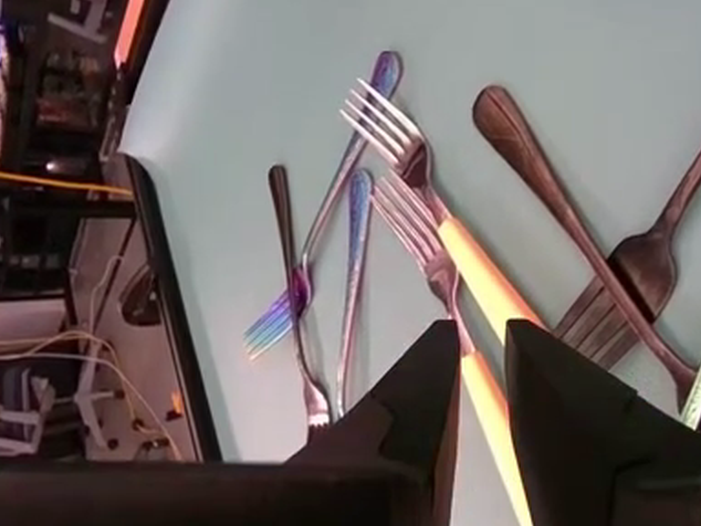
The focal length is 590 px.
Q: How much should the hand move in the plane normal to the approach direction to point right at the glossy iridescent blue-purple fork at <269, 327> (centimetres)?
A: Aligning the claw with the glossy iridescent blue-purple fork at <269, 327> in the tool frame takes 11.3 centimetres to the left and 13.3 centimetres down.
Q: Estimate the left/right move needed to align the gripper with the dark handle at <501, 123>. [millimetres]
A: 21 millimetres to the right to line up with the dark handle at <501, 123>.
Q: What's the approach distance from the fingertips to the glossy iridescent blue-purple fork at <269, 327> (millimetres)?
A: Approximately 250 millimetres.
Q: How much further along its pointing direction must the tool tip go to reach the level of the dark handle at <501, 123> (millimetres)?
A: 148 millimetres.
